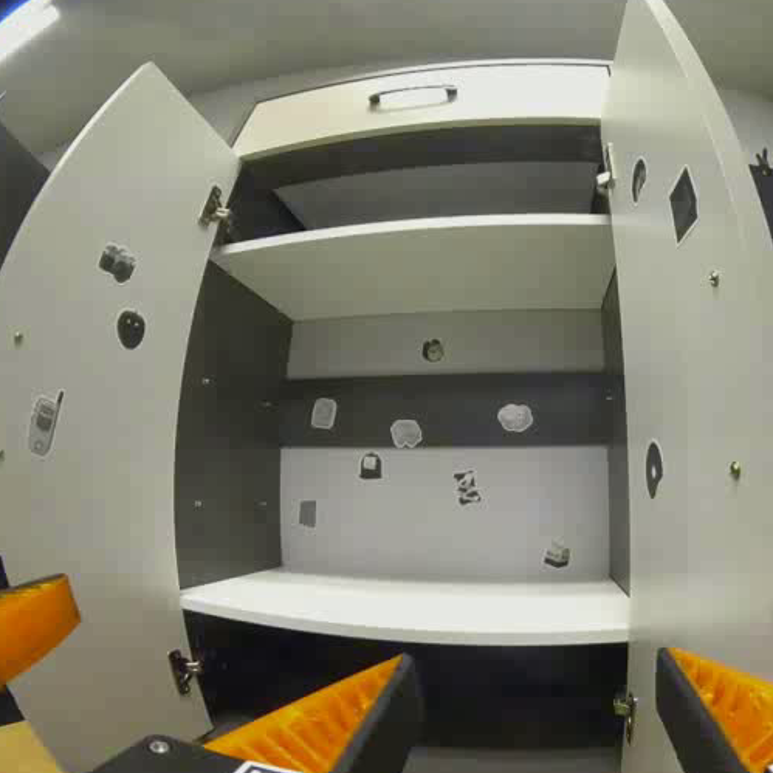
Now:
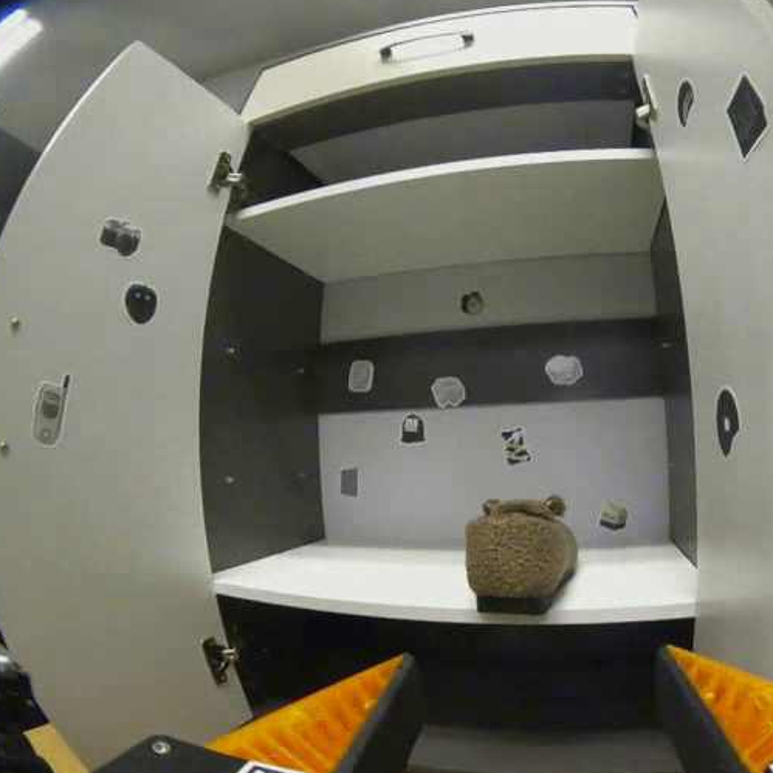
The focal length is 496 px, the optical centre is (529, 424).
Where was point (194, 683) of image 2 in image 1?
[160, 693]
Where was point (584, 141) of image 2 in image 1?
[548, 204]
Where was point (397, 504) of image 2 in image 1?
[352, 535]
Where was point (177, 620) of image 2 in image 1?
[146, 632]
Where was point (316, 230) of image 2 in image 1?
[294, 270]
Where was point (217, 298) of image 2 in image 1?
[198, 329]
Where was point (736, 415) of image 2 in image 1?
[661, 465]
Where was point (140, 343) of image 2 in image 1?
[127, 366]
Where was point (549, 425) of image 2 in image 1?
[499, 468]
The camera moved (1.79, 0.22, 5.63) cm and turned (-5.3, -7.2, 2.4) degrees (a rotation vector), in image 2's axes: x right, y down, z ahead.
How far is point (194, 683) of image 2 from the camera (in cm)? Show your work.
Same point in image 1: (160, 693)
Lens distortion: too large to triangulate
Estimated depth ~ 37.6 cm
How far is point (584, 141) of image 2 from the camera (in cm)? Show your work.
Same point in image 1: (548, 204)
Lens distortion: too large to triangulate
Estimated depth ~ 62.0 cm
